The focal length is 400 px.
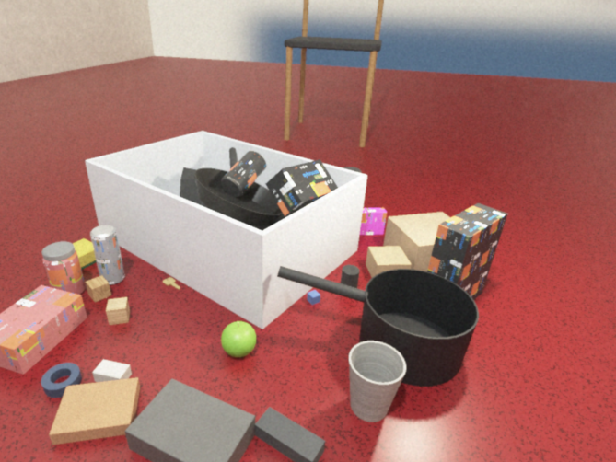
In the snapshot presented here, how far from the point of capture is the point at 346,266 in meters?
0.932

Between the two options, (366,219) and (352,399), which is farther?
(366,219)

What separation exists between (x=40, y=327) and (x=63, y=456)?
0.242 meters

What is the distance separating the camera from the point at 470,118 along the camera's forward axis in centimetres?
265.4

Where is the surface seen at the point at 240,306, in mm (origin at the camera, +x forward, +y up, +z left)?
(831, -159, 141)

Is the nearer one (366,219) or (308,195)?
(308,195)

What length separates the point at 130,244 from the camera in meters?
1.018

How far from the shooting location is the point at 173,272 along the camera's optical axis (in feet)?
3.090

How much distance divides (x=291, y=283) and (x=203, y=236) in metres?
0.210

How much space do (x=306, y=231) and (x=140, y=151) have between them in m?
0.591

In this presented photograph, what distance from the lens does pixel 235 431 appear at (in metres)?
0.569

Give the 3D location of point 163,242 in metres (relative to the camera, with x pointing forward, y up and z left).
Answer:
(0.918, -0.027, 0.338)

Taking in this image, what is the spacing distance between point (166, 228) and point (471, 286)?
0.689m

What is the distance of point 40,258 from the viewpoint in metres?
0.984

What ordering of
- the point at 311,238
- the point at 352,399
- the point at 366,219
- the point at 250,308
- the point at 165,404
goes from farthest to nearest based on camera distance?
the point at 366,219 → the point at 311,238 → the point at 250,308 → the point at 352,399 → the point at 165,404

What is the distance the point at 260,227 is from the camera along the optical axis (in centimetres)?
97.6

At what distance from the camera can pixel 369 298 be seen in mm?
815
